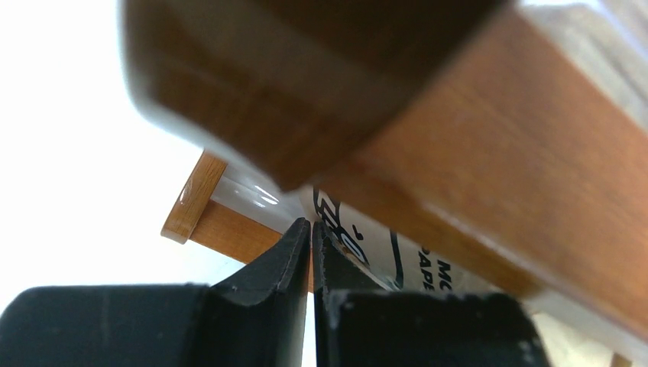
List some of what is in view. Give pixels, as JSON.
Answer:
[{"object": "brown-wrapped roll", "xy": [367, 245]}, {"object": "wooden rail", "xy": [535, 153]}]

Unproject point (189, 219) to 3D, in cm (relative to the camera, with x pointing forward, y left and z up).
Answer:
(13.6, 5.5, -1.3)

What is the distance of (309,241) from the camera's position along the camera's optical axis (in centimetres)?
11.5

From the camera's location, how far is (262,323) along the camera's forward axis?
0.154ft

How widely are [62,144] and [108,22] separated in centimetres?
6.0

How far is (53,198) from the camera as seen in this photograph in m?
0.151

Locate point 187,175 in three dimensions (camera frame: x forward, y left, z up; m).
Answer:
(0.168, 0.068, 0.006)

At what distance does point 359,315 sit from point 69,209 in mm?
173

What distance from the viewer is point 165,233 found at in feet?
0.449

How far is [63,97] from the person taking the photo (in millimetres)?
149

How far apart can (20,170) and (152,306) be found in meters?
0.166

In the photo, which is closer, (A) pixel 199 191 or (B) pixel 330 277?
(B) pixel 330 277

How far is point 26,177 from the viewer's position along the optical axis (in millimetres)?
147

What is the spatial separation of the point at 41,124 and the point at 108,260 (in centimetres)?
6.9

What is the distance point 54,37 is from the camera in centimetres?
14.7

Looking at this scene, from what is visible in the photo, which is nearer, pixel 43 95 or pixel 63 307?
pixel 63 307

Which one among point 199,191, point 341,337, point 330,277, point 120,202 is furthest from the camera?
point 120,202

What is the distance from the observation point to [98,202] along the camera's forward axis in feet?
0.514
